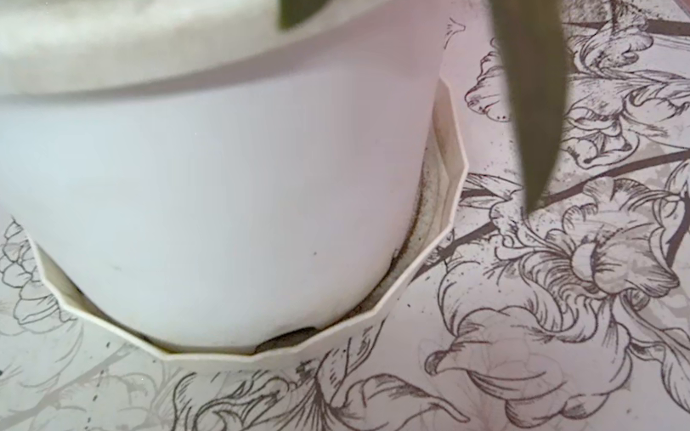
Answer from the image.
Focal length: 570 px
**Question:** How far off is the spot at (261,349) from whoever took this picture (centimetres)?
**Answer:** 18.1cm

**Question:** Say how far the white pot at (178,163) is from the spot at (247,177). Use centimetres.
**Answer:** 1.4cm

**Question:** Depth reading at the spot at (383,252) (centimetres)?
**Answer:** 17.7cm

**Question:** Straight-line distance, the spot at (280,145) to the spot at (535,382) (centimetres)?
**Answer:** 12.2cm

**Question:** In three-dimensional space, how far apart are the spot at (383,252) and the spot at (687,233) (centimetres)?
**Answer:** 11.7cm

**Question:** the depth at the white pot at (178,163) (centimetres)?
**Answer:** 10.0cm

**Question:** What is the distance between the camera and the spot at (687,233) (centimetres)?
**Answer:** 21.0cm

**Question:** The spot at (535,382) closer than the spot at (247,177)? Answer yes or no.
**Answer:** No

